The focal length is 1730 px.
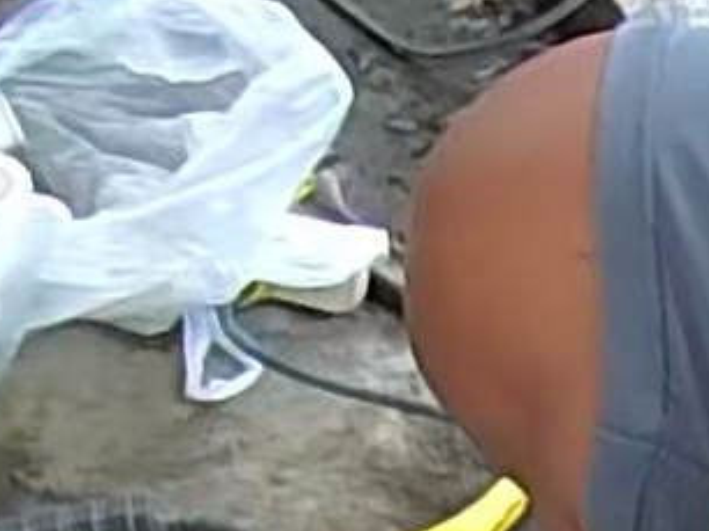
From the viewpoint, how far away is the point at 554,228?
43.5 centimetres

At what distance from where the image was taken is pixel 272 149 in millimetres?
799

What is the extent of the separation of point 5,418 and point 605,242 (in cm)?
47.2

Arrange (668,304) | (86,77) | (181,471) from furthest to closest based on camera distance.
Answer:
(86,77), (181,471), (668,304)

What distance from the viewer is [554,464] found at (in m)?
0.455

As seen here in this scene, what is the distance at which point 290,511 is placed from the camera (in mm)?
803

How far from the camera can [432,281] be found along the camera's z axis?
1.550 feet

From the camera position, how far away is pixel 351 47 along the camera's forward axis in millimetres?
1054

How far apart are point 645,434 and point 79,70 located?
0.583m

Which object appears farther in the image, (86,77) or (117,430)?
(86,77)

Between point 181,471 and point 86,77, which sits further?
point 86,77

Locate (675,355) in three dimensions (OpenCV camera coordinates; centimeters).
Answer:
(7.5, 2.1, 41.2)

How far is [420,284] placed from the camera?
1.561 ft

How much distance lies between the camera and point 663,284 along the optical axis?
1.359 feet

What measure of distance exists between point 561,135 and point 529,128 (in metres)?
0.011

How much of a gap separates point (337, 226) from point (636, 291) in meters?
0.453

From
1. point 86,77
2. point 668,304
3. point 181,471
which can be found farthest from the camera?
point 86,77

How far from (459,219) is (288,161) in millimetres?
340

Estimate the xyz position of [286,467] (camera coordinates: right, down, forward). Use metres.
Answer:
(-0.032, 0.096, 0.819)

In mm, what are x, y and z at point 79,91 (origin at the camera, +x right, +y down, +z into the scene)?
(-150, -95, 946)

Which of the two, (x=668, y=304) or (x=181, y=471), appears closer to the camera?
(x=668, y=304)

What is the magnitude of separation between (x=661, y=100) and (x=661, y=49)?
2.3 centimetres

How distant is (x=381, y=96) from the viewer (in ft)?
3.342
